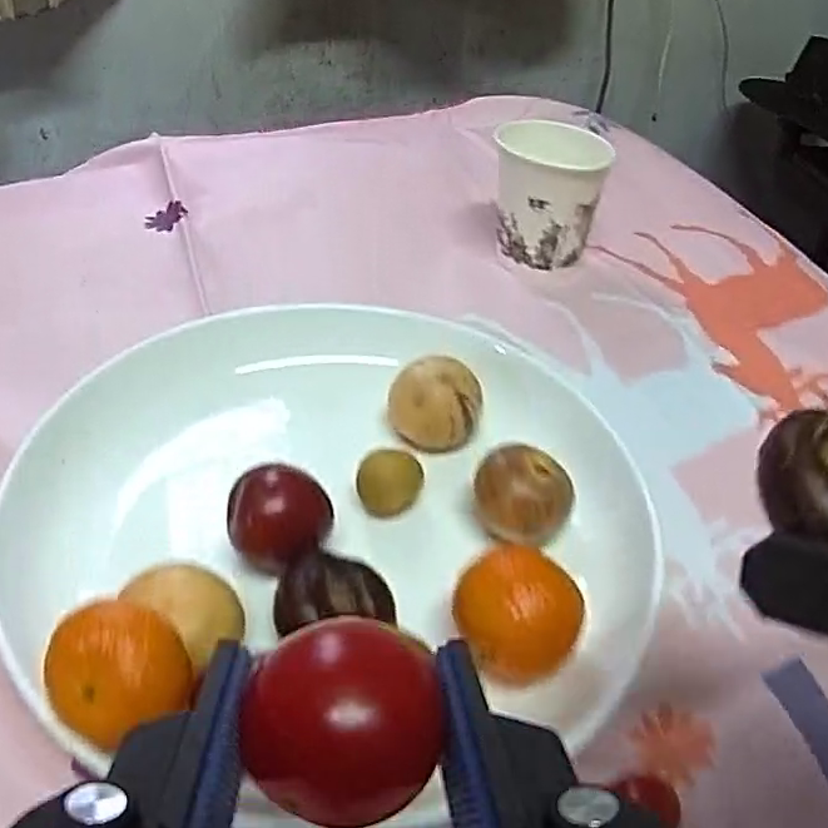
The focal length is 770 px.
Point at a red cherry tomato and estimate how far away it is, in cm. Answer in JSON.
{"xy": [278, 507], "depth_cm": 27.4}
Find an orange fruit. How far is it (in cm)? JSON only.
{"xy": [515, 609], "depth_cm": 23.8}
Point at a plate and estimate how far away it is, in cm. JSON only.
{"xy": [125, 474], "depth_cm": 32.3}
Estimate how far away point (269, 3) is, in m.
0.888
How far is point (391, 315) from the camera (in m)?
0.371
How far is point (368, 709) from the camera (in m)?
0.098
